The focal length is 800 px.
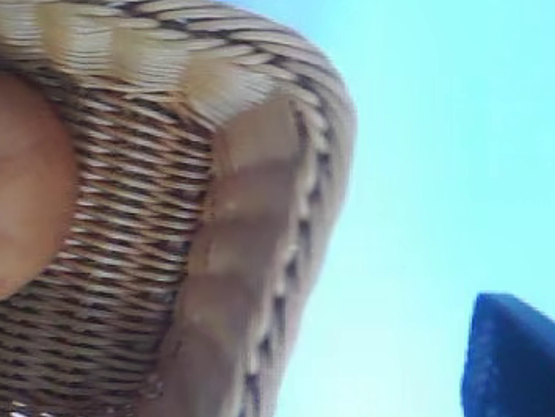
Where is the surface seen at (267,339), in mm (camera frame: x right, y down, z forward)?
(-3, 37, 237)

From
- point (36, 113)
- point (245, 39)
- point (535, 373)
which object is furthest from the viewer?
point (36, 113)

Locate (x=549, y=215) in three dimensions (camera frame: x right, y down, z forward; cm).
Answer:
(10.6, 0.2, 33.4)

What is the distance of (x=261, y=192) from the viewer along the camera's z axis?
0.26 m

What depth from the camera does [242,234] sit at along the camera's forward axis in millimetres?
268

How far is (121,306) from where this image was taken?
0.31 m

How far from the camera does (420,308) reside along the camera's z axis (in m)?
0.33

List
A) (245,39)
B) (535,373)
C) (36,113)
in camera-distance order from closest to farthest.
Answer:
(535,373), (245,39), (36,113)

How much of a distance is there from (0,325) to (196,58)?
0.14 m

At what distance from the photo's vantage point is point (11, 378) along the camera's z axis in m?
0.31

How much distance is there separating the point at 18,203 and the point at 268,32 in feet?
0.34

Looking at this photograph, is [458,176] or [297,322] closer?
[297,322]

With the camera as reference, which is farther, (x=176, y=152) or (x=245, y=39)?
(x=176, y=152)

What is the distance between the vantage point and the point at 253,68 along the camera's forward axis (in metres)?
0.22

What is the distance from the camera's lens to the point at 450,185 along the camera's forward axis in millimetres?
326

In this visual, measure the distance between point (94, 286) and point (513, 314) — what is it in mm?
216

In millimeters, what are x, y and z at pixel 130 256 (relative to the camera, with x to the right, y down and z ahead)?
(-56, 19, 309)

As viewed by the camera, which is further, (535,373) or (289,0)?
(289,0)

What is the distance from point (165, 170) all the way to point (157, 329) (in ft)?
0.20

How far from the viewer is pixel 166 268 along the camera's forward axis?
0.31 meters

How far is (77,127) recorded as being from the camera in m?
0.30

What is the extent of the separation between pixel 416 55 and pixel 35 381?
0.19 meters

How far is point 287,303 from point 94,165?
0.11 metres
